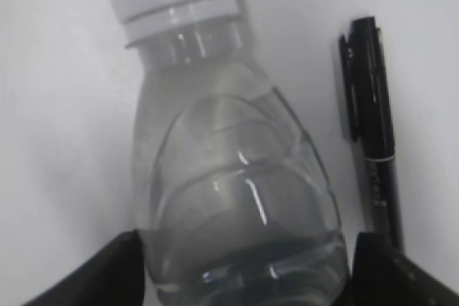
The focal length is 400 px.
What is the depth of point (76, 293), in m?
0.084
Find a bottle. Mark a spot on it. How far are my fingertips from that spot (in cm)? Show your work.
Where the fingertips would meet: pixel (247, 272), depth ≈ 12.0 cm
Bottle: pixel (238, 242), depth ≈ 10.5 cm
Forward = object depth - fingertip depth = 10.5 - 12.0 = -1.5 cm
Right of the fingertips ≈ -0.3 cm
Down from the fingertips ≈ -1.2 cm
Distance = √(forward² + right² + down²) = √((-1.5)² + (-0.3)² + (-1.2)²) = 1.9 cm
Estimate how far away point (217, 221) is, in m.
0.107
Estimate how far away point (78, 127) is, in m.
0.136
